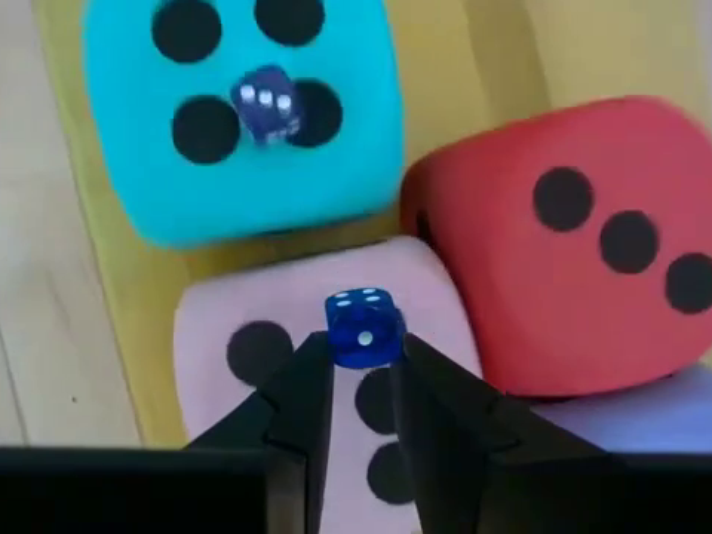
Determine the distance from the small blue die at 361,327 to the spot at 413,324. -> roughly 3.2 centimetres
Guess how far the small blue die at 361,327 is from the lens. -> roughly 9.9 centimetres
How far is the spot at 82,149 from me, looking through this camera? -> roughly 19.1 centimetres
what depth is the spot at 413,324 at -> roughly 12.8 centimetres
